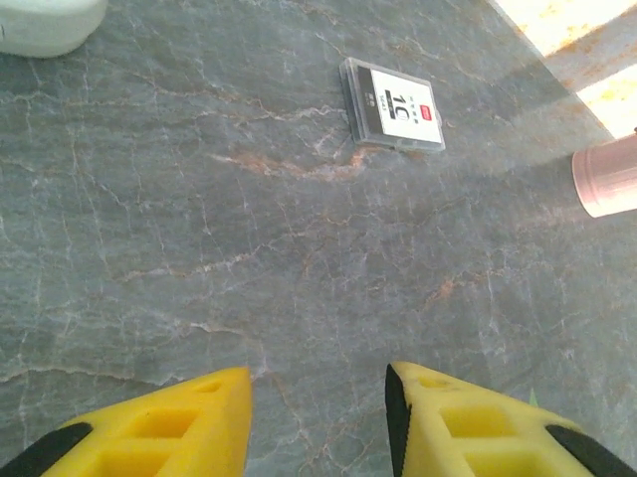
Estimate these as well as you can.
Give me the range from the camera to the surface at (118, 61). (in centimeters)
Close to 16.7 centimeters.

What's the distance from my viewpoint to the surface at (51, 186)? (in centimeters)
I'd estimate 14.3 centimeters.

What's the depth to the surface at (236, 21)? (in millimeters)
Looks like 211 millimeters.

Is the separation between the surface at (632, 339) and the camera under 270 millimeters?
no

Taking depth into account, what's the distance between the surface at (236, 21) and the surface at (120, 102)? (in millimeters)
About 86 millimeters.

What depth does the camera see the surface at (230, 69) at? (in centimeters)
It's roughly 20.2 centimeters from the lens.

